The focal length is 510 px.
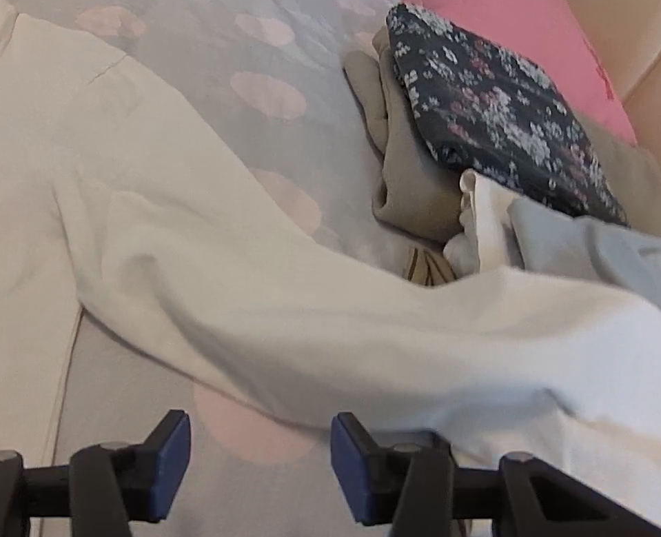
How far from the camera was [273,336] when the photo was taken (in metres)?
0.245

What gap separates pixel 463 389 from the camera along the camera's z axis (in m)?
0.226

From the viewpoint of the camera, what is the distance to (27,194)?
277mm

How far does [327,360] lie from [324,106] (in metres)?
0.324

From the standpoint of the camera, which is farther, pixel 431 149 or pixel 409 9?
pixel 409 9

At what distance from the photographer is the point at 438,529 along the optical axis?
67mm

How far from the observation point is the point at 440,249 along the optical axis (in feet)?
1.360

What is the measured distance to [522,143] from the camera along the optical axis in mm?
435

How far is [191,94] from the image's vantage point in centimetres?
41.8

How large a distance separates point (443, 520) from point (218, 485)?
7.22 inches

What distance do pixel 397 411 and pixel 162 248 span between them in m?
0.152

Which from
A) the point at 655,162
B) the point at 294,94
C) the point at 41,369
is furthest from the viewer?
the point at 655,162

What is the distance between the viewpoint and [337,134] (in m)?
0.466

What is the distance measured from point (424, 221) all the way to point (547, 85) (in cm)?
29.9

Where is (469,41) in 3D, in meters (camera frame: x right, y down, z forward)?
(0.154, -0.246, 0.515)

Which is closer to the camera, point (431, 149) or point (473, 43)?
point (431, 149)

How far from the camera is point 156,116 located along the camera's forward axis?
1.223ft

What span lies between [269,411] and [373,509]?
6.96 inches

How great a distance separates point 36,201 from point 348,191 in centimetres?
23.5

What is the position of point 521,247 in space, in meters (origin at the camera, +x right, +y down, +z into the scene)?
(0.115, -0.014, 0.300)

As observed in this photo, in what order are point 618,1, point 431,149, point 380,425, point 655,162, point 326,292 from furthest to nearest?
point 618,1, point 655,162, point 431,149, point 326,292, point 380,425

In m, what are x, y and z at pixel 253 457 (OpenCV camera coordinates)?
(-0.037, 0.093, 0.243)

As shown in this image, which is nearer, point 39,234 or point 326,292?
point 39,234
